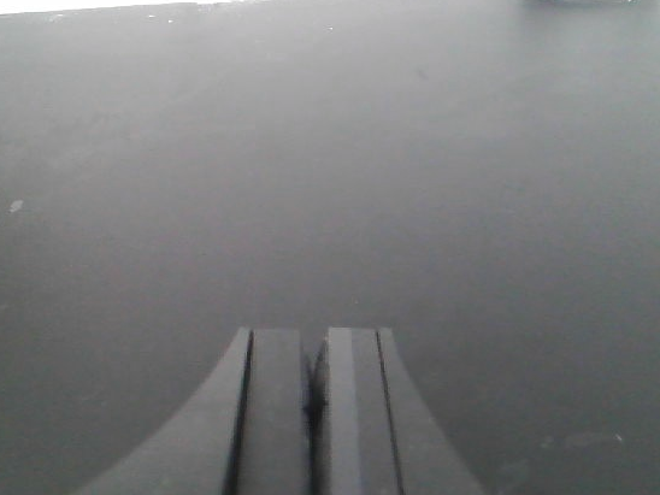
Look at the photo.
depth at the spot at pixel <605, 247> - 13.2 inches
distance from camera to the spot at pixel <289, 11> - 30.5 inches
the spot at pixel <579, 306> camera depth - 11.8 inches
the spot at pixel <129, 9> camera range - 34.8 inches
